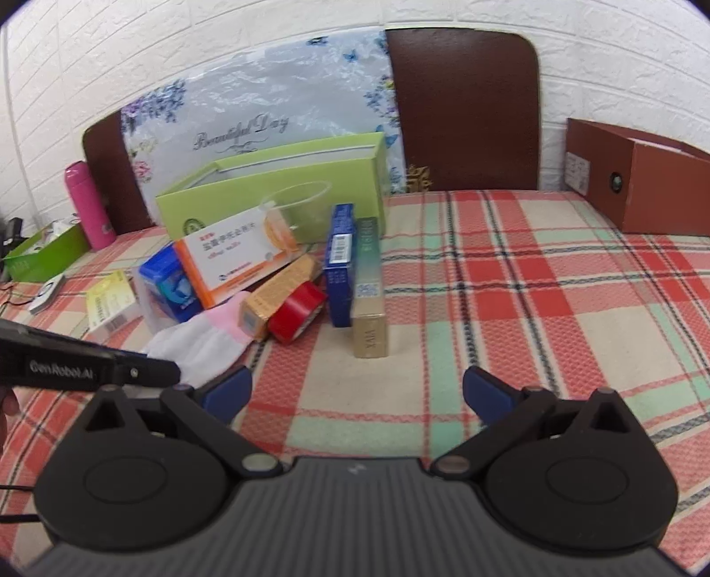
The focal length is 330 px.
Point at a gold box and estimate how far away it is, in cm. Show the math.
Pixel: (368, 306)
Opposite edges: (353, 289), (382, 287)
Apparent span = √((382 - 353)² + (289 - 287)²) = 29 px
True span ≈ 2.0 cm
Depth = focal length × true span / apparent span = 330 × 2.0 / 29 = 22.8 cm
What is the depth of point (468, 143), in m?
0.416
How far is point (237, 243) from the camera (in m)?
0.288
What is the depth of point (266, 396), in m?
0.204
